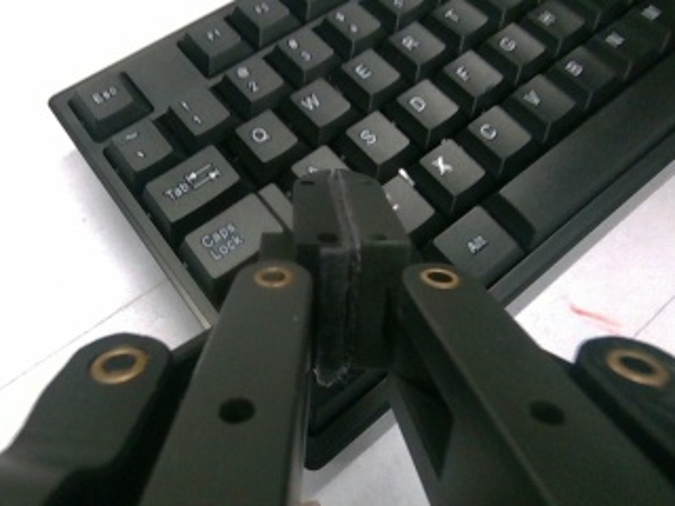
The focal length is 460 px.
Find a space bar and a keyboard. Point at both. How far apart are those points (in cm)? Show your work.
Space bar: at (568, 176), depth ≈ 12.1 cm
Keyboard: at (511, 108), depth ≈ 13.2 cm
Gap in the image plane ≈ 2.4 cm
Depth gap = 13.2 − 12.1 = 1.1 cm
Straight-line distance = √(gap in the image plane² + depth gap²) = √(2.4² + 1.1²) = 2.6 cm
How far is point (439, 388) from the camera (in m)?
0.063
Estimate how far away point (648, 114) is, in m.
0.130
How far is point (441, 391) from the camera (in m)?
0.062
